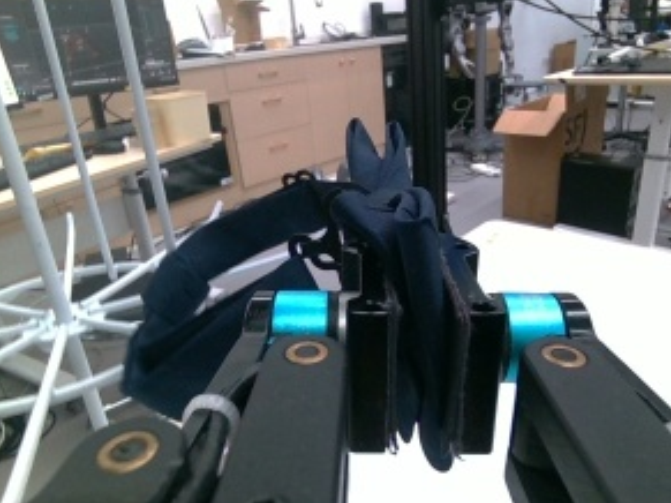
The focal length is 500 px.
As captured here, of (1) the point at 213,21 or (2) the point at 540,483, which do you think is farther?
(1) the point at 213,21

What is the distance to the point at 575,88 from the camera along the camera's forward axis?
217.3 centimetres

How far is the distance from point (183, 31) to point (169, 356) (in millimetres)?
3150

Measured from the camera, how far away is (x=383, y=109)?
12.199ft

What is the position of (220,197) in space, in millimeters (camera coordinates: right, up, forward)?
(-661, 312, 2925)

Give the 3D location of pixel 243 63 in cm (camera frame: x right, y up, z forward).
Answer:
(-51.1, 104.9, 281.5)

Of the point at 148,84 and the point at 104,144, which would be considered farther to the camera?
the point at 148,84

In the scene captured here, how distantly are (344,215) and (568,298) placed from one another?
47mm

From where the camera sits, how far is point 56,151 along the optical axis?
1.504 meters

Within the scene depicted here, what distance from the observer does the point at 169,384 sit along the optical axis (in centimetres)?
13.7

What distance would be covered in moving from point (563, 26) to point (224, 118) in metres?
3.958

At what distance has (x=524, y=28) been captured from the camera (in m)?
4.580

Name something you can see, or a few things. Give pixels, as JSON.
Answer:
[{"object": "dark navy bow tie", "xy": [411, 275]}]

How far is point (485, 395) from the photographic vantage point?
0.283 ft

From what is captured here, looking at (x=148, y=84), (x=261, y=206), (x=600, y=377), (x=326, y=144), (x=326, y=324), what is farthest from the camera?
(x=326, y=144)

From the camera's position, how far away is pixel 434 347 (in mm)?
89

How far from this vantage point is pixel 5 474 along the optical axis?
1.257 meters

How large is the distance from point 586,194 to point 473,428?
91.06 inches
